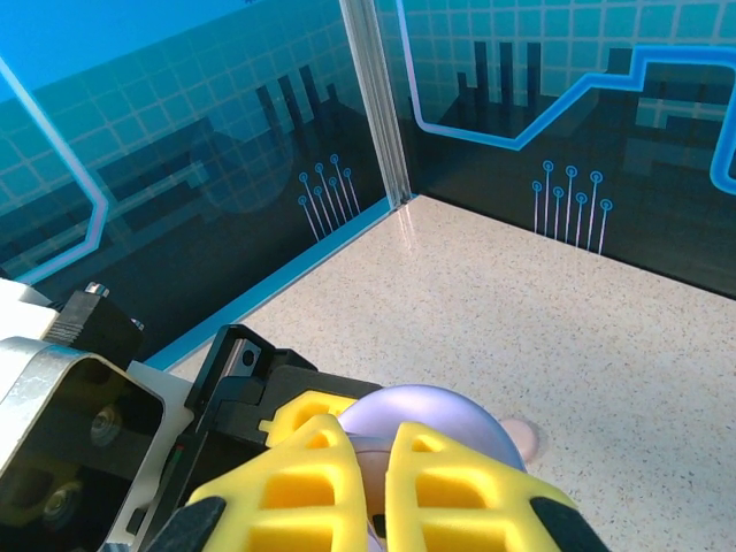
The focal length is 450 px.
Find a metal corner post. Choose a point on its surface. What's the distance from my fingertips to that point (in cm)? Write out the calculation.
Where the fingertips would meet: at (376, 447), depth ~ 9.3 cm
Metal corner post: at (395, 181), depth ~ 94.5 cm
Ahead = object depth - fingertip depth = 94.5 - 9.3 = 85.2 cm
Right of the fingertips ~ 5.2 cm
Down from the fingertips ~ -24.3 cm
Distance = sqrt(ahead**2 + right**2 + down**2) = sqrt(85.2**2 + 5.2**2 + (-24.3)**2) = 88.8 cm
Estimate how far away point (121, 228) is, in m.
0.65
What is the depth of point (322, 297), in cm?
75.5
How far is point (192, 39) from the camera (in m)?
0.62
